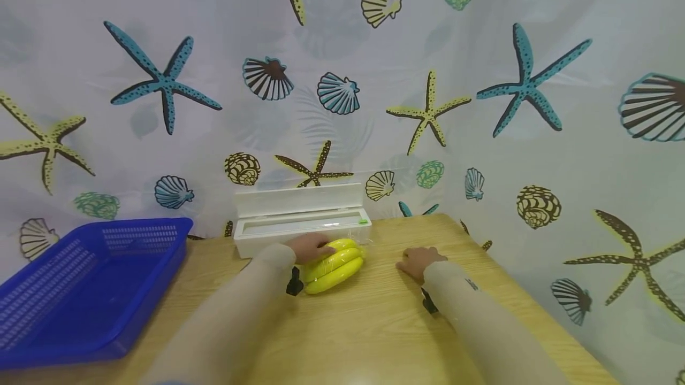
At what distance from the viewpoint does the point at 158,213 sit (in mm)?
662

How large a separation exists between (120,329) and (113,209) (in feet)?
1.18

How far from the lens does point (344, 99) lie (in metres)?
0.60

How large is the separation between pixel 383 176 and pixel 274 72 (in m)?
0.39

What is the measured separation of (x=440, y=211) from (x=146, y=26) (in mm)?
848

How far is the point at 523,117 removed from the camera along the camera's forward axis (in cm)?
48.7

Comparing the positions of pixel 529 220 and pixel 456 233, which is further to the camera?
pixel 456 233

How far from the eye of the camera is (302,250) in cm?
52.4

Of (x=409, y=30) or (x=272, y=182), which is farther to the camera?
(x=272, y=182)

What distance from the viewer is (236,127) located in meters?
0.59

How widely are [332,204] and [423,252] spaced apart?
275mm

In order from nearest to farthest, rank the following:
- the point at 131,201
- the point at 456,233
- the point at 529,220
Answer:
1. the point at 529,220
2. the point at 131,201
3. the point at 456,233

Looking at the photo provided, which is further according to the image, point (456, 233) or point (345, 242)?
point (456, 233)

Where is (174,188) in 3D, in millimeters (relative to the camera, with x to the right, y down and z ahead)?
(-387, -10, 626)

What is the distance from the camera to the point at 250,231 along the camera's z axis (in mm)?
671

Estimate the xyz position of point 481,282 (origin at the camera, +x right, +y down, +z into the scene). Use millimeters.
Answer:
(319, 228, 608)

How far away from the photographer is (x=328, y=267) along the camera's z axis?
0.57 metres

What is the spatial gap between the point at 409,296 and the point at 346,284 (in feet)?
0.46

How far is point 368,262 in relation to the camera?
2.207ft

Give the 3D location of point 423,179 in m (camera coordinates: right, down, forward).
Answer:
(0.238, -0.039, 0.773)

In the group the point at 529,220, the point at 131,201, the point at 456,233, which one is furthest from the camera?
the point at 456,233

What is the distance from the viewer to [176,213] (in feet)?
2.18

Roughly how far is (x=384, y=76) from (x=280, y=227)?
18.60 inches
